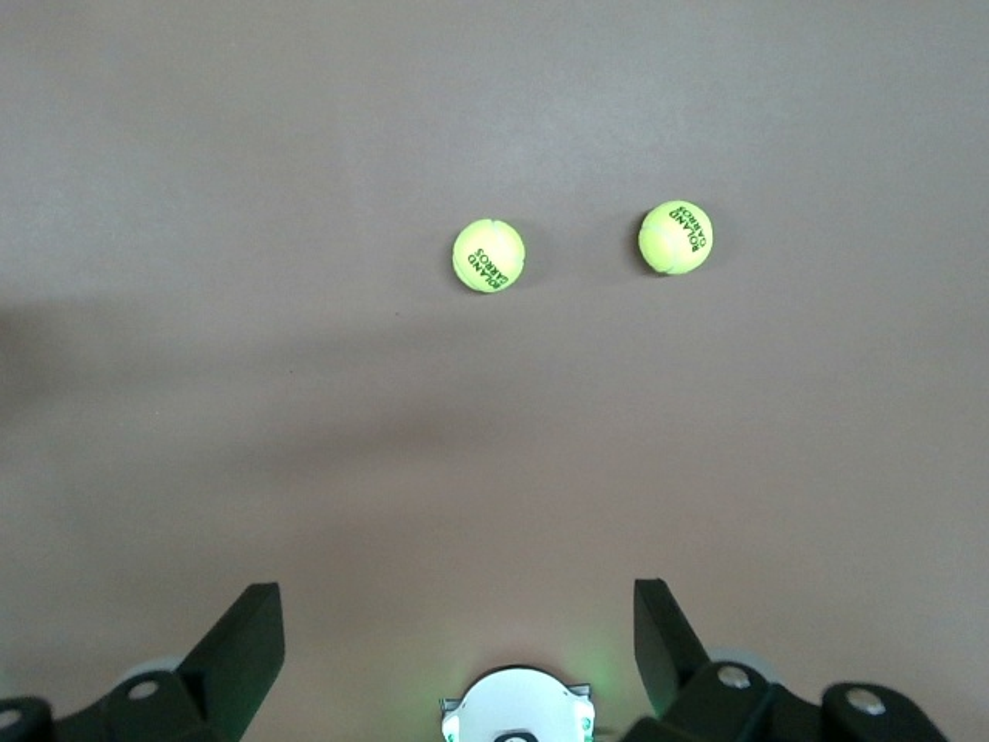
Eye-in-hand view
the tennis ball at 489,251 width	6.6 cm
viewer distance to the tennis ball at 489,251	54.3 cm
